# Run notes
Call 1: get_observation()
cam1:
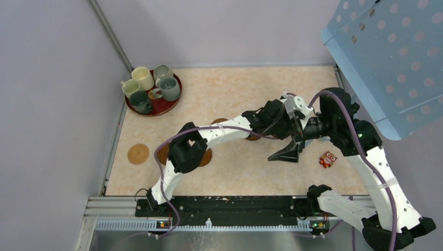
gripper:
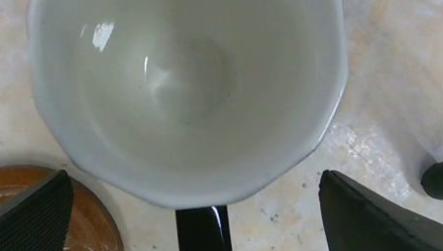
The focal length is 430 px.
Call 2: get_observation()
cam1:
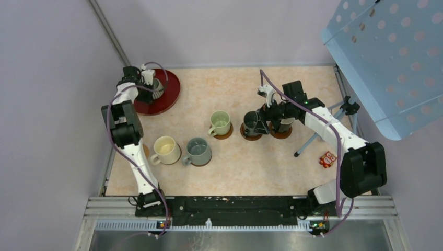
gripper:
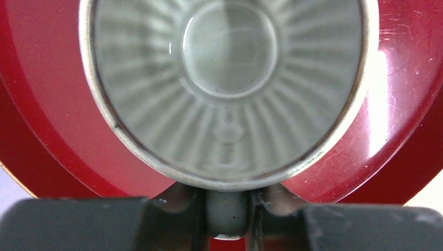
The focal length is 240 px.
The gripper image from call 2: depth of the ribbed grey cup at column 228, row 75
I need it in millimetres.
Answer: 126 millimeters
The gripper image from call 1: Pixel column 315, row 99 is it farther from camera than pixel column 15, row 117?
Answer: No
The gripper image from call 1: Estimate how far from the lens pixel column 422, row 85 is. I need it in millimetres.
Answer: 239 millimeters
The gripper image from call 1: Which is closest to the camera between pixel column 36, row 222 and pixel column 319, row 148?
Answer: Pixel column 36, row 222
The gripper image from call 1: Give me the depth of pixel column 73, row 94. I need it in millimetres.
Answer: 111 millimeters
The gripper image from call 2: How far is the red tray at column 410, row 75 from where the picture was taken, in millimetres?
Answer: 133 millimeters
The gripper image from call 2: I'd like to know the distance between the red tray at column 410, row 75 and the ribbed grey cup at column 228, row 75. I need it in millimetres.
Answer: 106 millimeters
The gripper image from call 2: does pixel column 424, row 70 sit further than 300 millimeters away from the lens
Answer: No
